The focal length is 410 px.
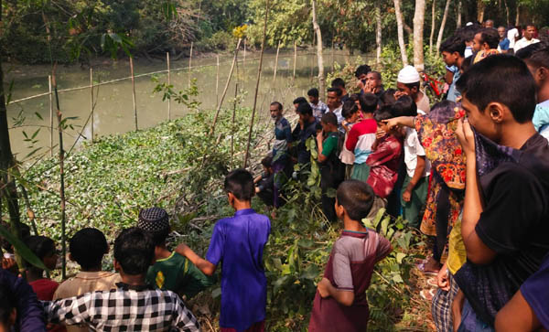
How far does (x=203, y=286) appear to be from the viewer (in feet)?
8.04

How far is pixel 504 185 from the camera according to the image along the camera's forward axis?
3.64 feet

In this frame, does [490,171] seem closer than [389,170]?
Yes

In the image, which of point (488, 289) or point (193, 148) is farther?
point (193, 148)

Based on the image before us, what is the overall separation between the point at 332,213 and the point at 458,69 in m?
2.16

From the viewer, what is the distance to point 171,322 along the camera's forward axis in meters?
1.79

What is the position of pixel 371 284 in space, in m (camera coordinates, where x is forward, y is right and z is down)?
(2.92, 0.69, 0.84)

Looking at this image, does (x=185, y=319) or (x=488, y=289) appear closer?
(x=488, y=289)

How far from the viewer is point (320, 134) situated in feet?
13.8

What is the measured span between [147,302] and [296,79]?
21.9 meters

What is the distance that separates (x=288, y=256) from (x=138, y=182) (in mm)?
5223

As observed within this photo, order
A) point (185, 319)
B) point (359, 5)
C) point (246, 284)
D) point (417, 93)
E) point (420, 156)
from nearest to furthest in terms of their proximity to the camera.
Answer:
point (185, 319) → point (246, 284) → point (420, 156) → point (417, 93) → point (359, 5)

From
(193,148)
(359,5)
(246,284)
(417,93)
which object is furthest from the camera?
(359,5)

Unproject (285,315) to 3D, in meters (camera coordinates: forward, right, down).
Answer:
(2.97, 0.08, 1.07)

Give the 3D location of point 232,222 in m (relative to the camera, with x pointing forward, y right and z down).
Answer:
(2.34, -0.24, 0.32)

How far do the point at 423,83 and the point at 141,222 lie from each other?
545cm

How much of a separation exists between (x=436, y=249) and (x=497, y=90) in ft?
6.36

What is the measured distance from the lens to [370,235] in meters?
2.08

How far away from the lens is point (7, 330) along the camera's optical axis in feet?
4.50

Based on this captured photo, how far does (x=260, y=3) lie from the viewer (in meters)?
21.3

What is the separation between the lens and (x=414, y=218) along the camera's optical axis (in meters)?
3.52

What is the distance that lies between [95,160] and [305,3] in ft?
41.0

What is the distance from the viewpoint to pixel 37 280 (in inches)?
87.5
